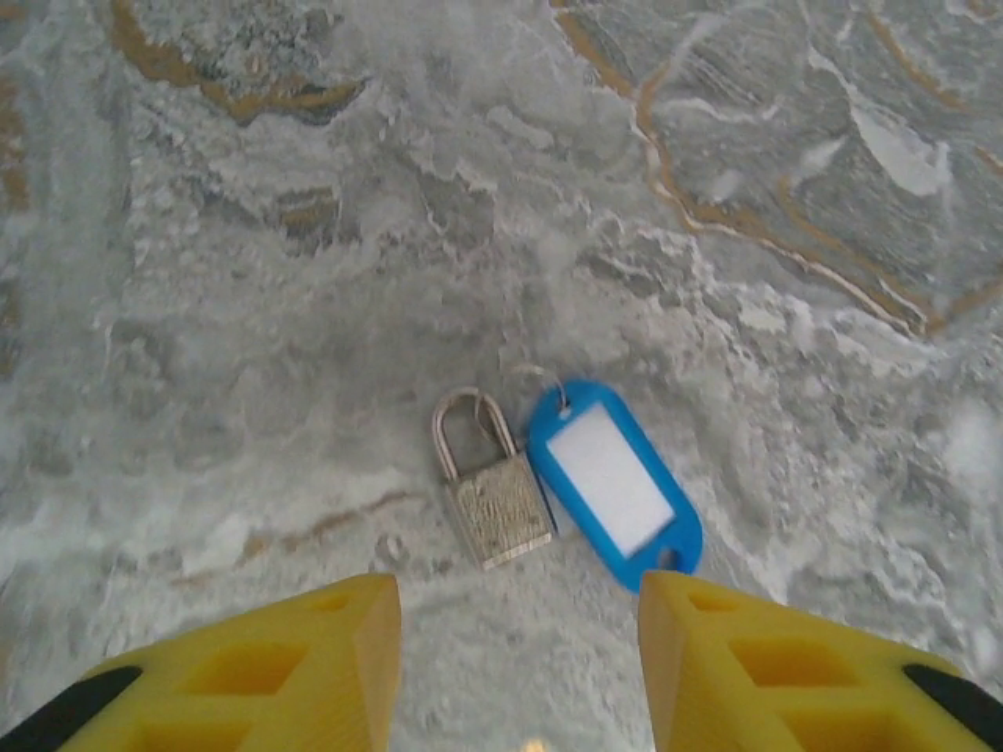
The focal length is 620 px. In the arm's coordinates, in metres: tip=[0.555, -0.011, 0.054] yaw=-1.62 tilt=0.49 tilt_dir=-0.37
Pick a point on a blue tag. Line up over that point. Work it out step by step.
Blue tag: pixel (593, 455)
Spot straight below the gripper: (496, 561)
Error right in the picture: about 0.020 m
Error up in the picture: about 0.020 m
Picture right, in the arm's axes = (cos(yaw), sin(yaw)) = (cos(-1.62), sin(-1.62)) = (-0.049, -0.999)
Picture up, in the arm's axes = (-sin(yaw), cos(yaw)) = (0.999, -0.049)
Move = error right * picture right + error up * picture up = 0.020 * (-0.049, -0.999) + 0.020 * (0.999, -0.049) = (0.019, -0.021) m
Target = tip + move = (0.555, -0.011) + (0.019, -0.021) = (0.574, -0.032) m
Distance to move = sqrt(0.019^2 + (-0.021)^2) = 0.028 m
Lined up before the move (within 0.02 m)? 0.028 >= 0.02, so no
